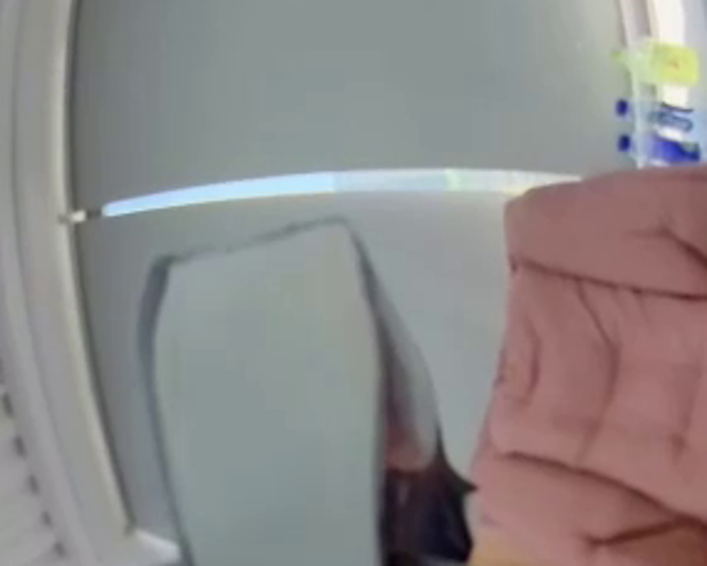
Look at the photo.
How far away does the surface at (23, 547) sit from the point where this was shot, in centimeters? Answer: 119.5 cm
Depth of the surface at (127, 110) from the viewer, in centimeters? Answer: 129.1 cm
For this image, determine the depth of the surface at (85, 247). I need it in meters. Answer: 1.433 m
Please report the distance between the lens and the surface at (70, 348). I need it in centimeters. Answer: 142.4 cm
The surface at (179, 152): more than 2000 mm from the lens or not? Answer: no
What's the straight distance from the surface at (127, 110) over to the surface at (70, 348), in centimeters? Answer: 106.5 cm
